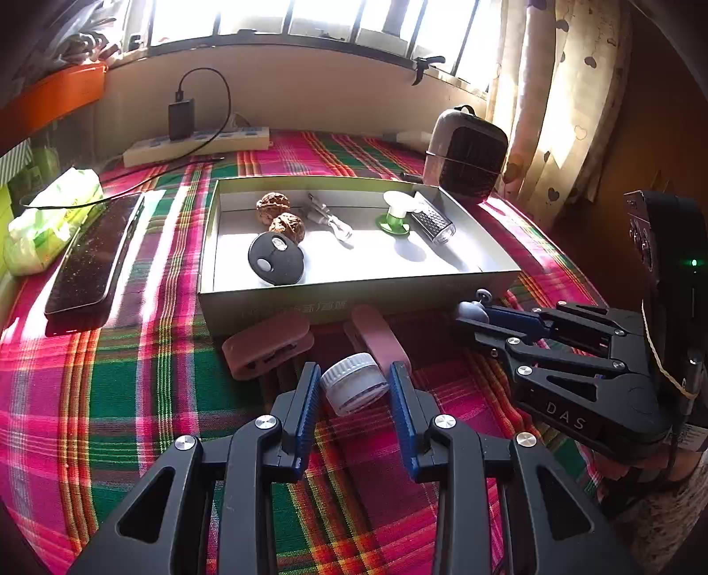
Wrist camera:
How far is the small white jar near (x=354, y=382) from me, looking through this camera? Round it.

11 cm

In terms of distance to the camera, which is greater: point (x=532, y=155) or point (x=171, y=292)?

point (x=532, y=155)

How far off is point (x=299, y=492) from whoever took this picture? Round it.

10 cm

In this picture, how far from the camera is point (x=142, y=446)? Round it.

9 cm

Which is farther away in this picture, point (x=381, y=306) or point (x=569, y=262)?

point (x=569, y=262)

